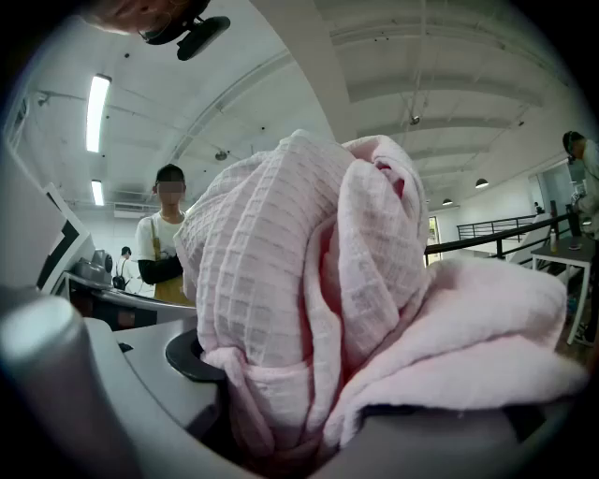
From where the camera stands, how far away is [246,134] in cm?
229.6

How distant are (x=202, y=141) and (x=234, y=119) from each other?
0.80 m

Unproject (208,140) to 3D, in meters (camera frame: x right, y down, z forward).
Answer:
(-1.777, -1.940, 2.085)

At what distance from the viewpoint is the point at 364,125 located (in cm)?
256.4

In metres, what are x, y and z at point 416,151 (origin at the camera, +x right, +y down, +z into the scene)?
(3.673, -2.863, 3.248)

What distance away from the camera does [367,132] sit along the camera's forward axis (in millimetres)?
2760

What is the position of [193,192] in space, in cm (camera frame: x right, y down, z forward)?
(-339.9, -156.2, 370.7)

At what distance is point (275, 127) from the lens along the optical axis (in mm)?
2282

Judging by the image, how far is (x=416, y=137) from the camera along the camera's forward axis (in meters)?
2.75

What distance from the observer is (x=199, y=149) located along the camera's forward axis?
7.226 feet

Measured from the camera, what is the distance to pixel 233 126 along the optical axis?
2.00m

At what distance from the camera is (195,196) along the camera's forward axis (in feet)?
12.67

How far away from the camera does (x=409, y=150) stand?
3.27m
